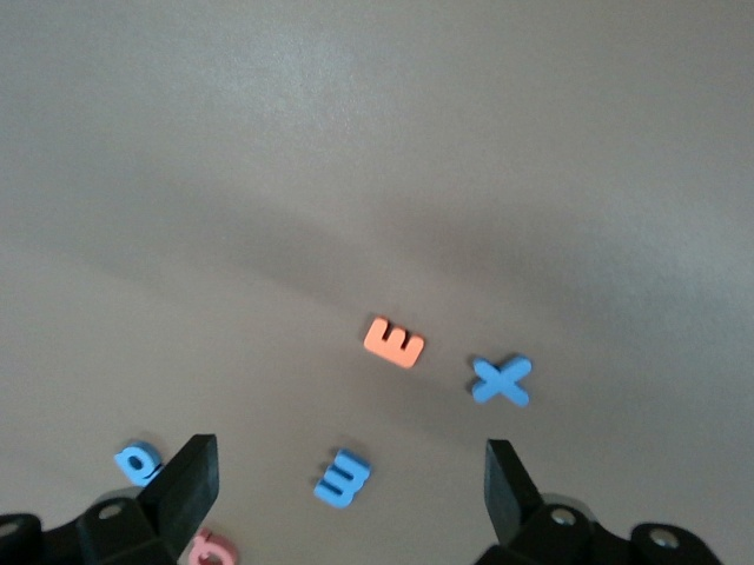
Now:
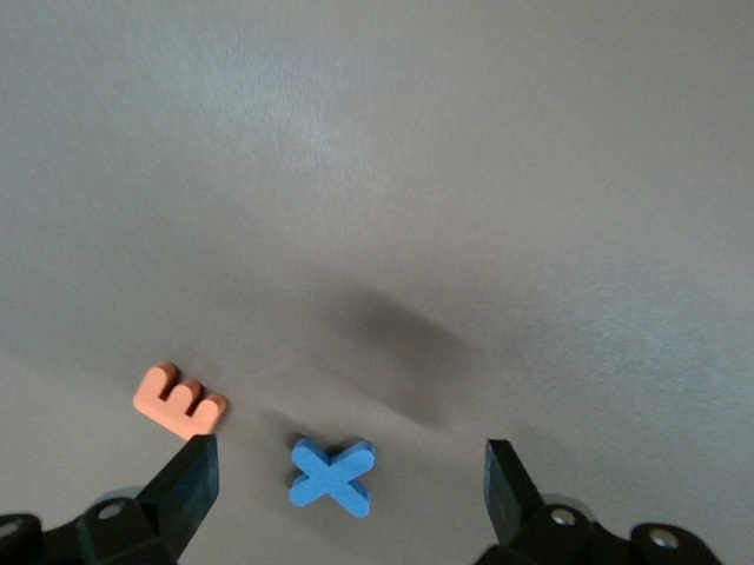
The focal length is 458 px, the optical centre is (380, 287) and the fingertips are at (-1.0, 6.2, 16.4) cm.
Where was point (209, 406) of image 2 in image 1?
[416, 342]
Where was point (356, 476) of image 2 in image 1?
[519, 378]
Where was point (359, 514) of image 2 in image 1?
[522, 405]
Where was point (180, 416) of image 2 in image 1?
[396, 349]
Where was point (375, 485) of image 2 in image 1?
[532, 383]
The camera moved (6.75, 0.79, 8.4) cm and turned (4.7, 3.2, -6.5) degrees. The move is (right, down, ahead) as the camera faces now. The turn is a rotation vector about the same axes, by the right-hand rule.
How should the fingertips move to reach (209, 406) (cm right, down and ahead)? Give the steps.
Same point in image 1: (416, 342)
Lens distortion: small
With the camera's turn undone = (416, 342) rotated by (-4.7, -3.2, 6.5) degrees = (382, 383)
Parallax in x = 382 - 209 = 173 px
Pixels from centre = 382 - 380 = 2 px
Depth = (focal length · move right - pixels from centre · move ahead) / parallax = (458 · 6.75 - 2 · 8.4) / 173 = (3091.5 - 16.8) / 173 = 3074.7 / 173 = 17.8 cm
Right of the camera = (x - centre x) · depth / focal length = (209 - 380) · 17.8 / 458 = -6.6 cm
Down from the camera = (y - centre y) · depth / focal length = (406 - 287) · 17.8 / 458 = 4.6 cm
From the fingertips = (right, down, depth) - fingertips = (-6.6, 4.6, 17.8) - (-1.0, 6.2, 16.4) = (-5.6, -1.6, 1.4) cm
Between the fingers? no
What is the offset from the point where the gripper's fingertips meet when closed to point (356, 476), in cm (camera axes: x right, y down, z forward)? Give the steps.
Same point in image 1: (519, 378)
Lens distortion: small
With the camera's turn undone = (519, 378) rotated by (-4.7, -3.2, 6.5) degrees = (481, 430)
Parallax in x = 481 - 356 = 125 px
Pixels from centre = 481 - 380 = 101 px
Depth = (focal length · move right - pixels from centre · move ahead) / parallax = (458 · 6.75 - 101 · 8.4) / 125 = (3091.5 - 848.4) / 125 = 2243.1 / 125 = 17.9 cm
Right of the camera = (x - centre x) · depth / focal length = (356 - 380) · 17.9 / 458 = -0.9 cm
Down from the camera = (y - centre y) · depth / focal length = (476 - 287) · 17.9 / 458 = 7.4 cm
From the fingertips = (right, down, depth) - fingertips = (-0.9, 7.4, 17.9) - (-1.0, 6.2, 16.4) = (0.1, 1.2, 1.5) cm
Between the fingers? maybe
